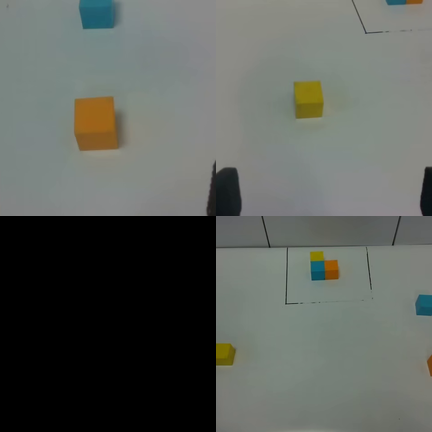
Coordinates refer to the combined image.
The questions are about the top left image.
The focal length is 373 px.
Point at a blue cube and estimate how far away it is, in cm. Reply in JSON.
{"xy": [97, 6], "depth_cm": 45.5}
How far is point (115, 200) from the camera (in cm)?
34.7
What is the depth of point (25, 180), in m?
0.375
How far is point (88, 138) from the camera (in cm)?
36.6
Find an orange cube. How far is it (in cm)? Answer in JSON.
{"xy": [96, 122], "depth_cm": 36.2}
